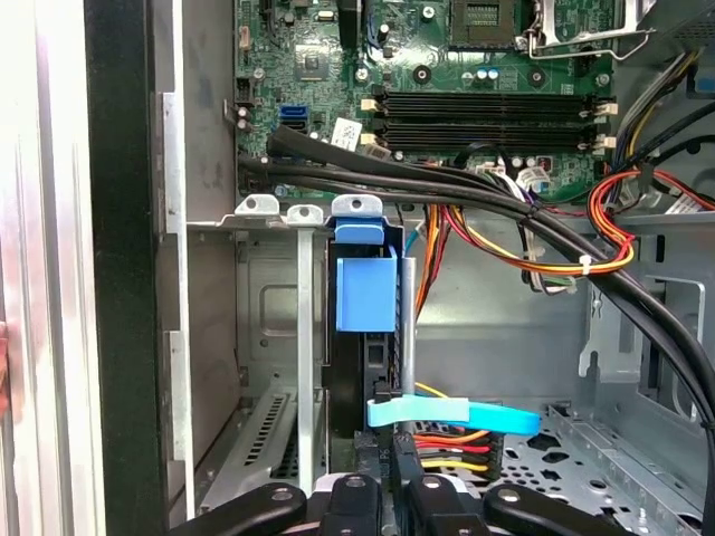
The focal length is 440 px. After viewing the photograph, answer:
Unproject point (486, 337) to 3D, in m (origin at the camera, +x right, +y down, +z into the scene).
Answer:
(0.093, 0.047, 0.317)

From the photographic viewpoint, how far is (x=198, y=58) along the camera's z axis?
0.718 ft

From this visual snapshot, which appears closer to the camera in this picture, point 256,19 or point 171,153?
point 171,153

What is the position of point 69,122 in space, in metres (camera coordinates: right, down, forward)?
(-0.198, -0.104, 0.301)

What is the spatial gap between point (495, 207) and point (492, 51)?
0.396 ft

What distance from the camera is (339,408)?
16.2 centimetres

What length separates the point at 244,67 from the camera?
282 mm

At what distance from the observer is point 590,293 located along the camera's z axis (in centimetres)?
25.4

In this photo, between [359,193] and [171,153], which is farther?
[359,193]

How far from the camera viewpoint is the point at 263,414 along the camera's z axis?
26.6cm

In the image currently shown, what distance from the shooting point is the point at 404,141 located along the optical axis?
28.2 cm

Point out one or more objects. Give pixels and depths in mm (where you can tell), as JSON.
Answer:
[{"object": "light-blue data cable", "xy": [454, 415]}, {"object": "disk", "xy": [364, 335], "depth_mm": 160}]

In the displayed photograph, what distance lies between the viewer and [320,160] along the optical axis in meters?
0.223

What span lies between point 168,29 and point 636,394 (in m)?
0.301

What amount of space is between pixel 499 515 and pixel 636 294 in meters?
0.152

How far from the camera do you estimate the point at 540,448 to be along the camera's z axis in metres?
0.265

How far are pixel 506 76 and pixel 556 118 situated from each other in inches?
1.68
